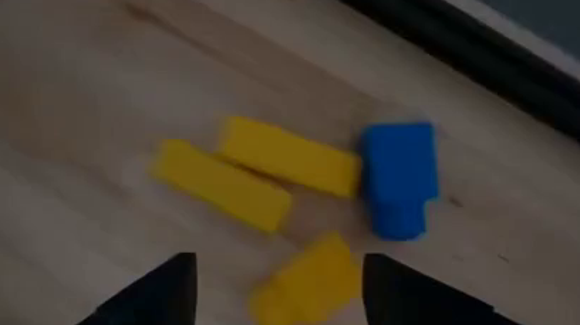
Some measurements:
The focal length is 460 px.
1. How much distance lies between the small coloured plastic blocks at (289, 158) and the blue block at (400, 176), point to point in cm?
Around 5.6 cm.
2. Compute the depth of the small coloured plastic blocks at (289, 158) in camera coordinates. Measure in cm.
Around 24.5 cm.
3. Find the real distance, not the image one, between pixel (438, 0) and pixel (130, 90). Measure in cm.
Around 17.4 cm.
4. What's the 3D distance pixel (182, 134) to pixel (521, 26) in cm?
Around 19.9 cm.
5. I'd like the distance from the camera to the blue block at (400, 176). Measure in cm.
Around 23.3 cm.
6. is pixel (182, 134) closer than 18 cm to the camera
Nope.
7. Do you think pixel (521, 26) or pixel (414, 297) is closer to the camera?
Pixel (414, 297).
8. Estimate depth: pixel (130, 90). Measure in cm.
Around 25.7 cm.
